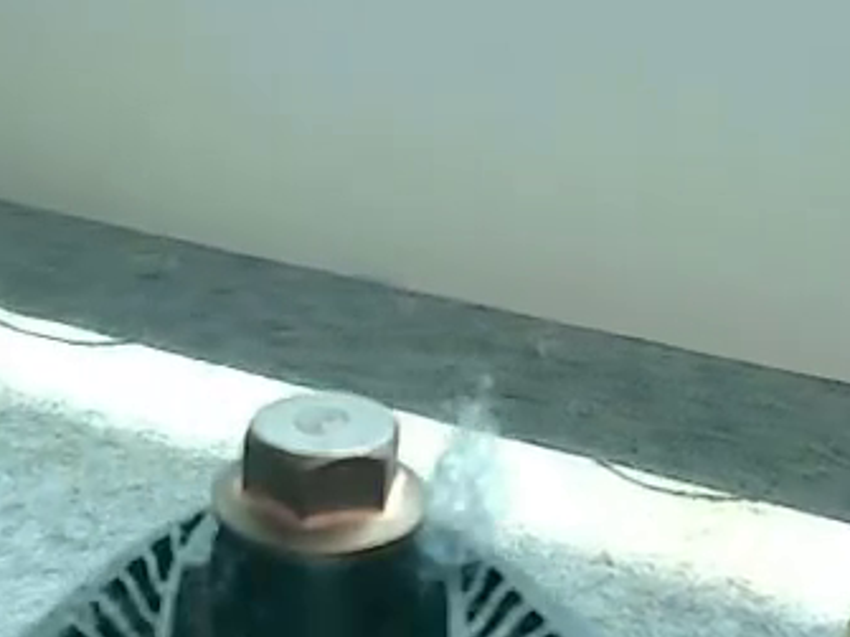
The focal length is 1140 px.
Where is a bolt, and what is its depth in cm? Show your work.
Position in the image: (320, 450)
Edges: (242, 460), (397, 460)
Apparent size = 397 − 242 = 155 px
Actual size ≈ 1.6 cm
Distance from the camera = focal length × actual size / apparent size = 1140 × 1.6 / 155 = 11.8 cm
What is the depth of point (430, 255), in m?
0.514
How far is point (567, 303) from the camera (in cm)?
49.9
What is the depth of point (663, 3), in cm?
43.5
